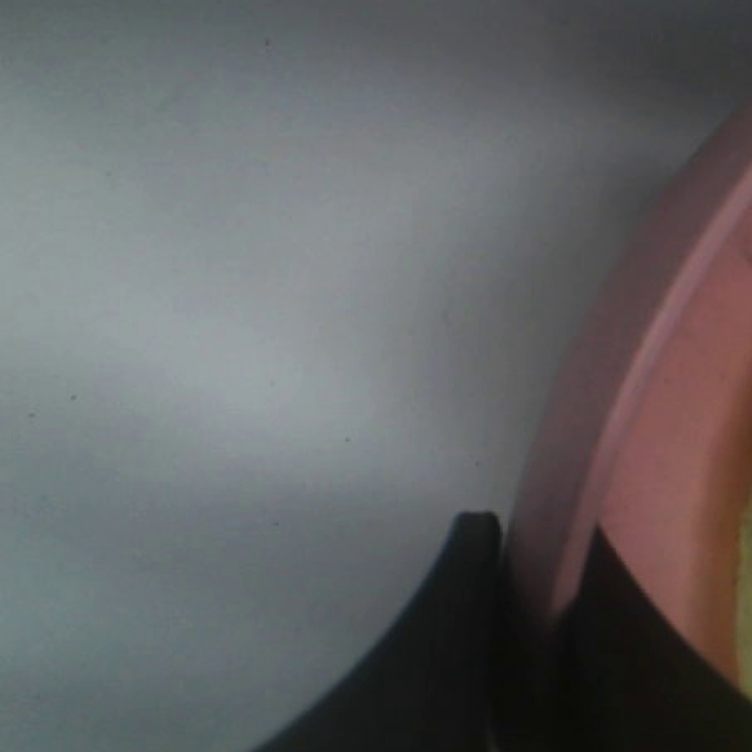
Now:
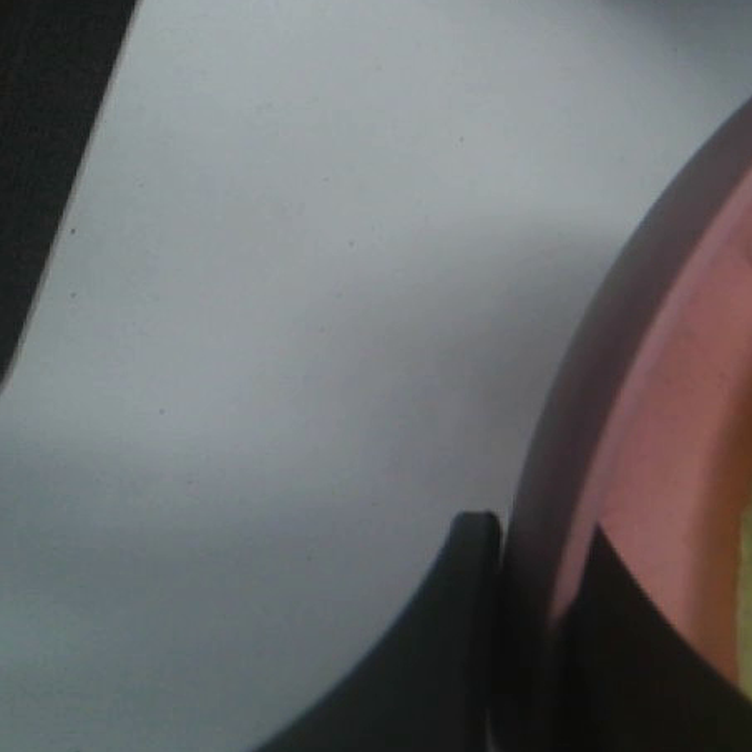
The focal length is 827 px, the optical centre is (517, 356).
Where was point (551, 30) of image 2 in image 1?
out of view
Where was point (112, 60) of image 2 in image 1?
out of view
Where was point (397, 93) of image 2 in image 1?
out of view
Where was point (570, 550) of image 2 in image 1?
on the gripper
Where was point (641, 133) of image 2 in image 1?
[33, 307]
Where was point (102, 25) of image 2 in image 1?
out of view
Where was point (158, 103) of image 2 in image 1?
out of view
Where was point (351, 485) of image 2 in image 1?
out of view
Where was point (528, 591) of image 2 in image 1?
on the gripper
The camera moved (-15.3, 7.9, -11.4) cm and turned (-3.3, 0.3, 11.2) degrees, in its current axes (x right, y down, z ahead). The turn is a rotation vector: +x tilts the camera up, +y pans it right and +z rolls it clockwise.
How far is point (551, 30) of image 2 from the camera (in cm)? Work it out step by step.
In image 1: out of view, so can't triangulate
Depth by eye ~ 27.3 cm
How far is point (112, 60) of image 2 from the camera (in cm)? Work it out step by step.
In image 1: out of view, so can't triangulate
Depth by eye ~ 21.3 cm
